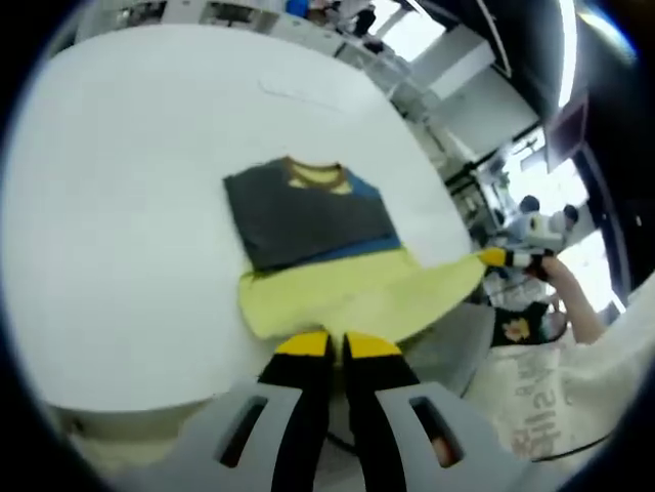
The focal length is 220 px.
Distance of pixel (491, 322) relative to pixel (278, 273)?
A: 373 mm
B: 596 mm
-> A
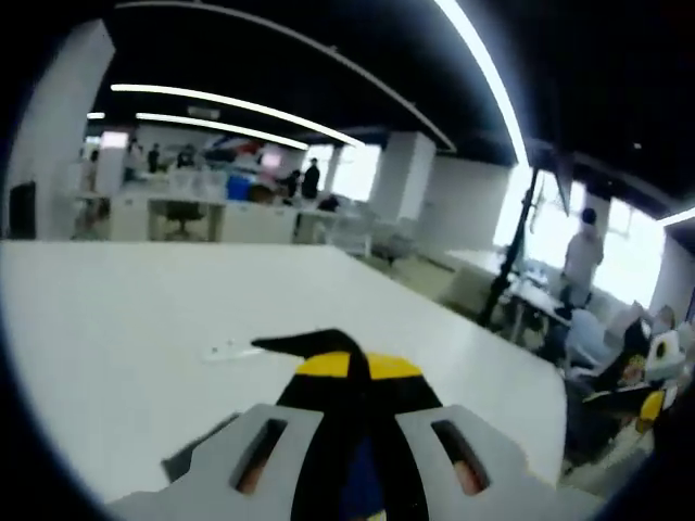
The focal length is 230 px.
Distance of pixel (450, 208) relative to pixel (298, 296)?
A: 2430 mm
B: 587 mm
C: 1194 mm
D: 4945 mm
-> D
